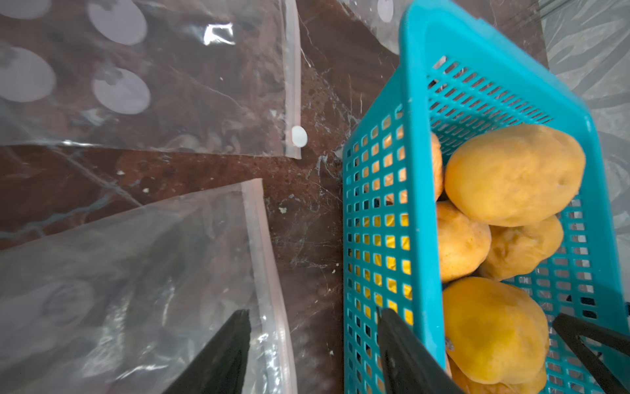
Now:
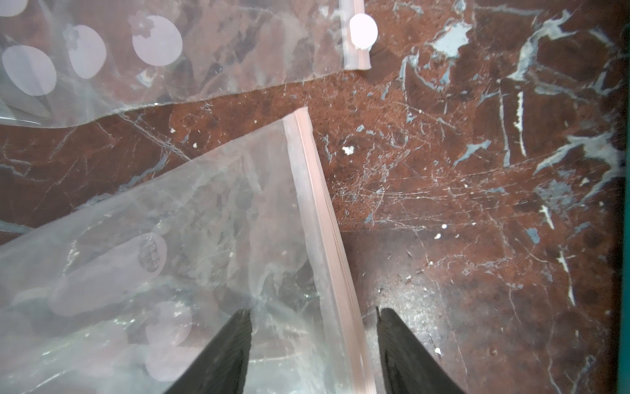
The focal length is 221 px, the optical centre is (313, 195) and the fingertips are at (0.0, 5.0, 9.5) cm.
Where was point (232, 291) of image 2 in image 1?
[169, 332]
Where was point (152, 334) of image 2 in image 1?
out of view
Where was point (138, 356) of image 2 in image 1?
out of view
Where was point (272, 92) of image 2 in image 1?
[229, 158]
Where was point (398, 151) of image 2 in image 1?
[313, 214]
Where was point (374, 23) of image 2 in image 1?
[305, 133]
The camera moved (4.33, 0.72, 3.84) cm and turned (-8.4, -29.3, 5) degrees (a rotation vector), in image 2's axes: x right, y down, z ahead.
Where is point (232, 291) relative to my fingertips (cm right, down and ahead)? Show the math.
In image 1: (169, 332)
Lens distortion: small
Without the rotation = (169, 332) rotated by (8.4, 29.3, -5) degrees = (311, 279)
Disparity in x = 311 − 232 = 79 px
Pixels from centre = 311 − 313 = -2 px
Depth = (focal length × move right − pixels from centre × move ahead) / disparity = (221 × 4.33 − (-2) × 3.84) / 79 = (956.93 − (-7.68)) / 79 = 964.61 / 79 = 12.2 cm
Right of the camera ≈ -4.5 cm
Down from the camera ≈ 4.9 cm
From the fingertips = (right, down, depth) − fingertips = (-4.5, 4.9, 12.2) − (0.0, 5.0, 9.5) = (-4.5, -0.1, 2.7) cm
Between the fingers? no
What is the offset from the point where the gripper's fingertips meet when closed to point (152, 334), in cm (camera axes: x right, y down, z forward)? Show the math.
In image 1: out of view, so can't triangulate
Estimated depth ≈ 11.8 cm
Right of the camera ≈ -8.7 cm
Down from the camera ≈ 7.0 cm
From the fingertips = (right, down, depth) − fingertips = (-8.7, 7.0, 11.8) − (0.0, 5.0, 9.5) = (-8.7, 2.0, 2.3) cm
Between the fingers? no
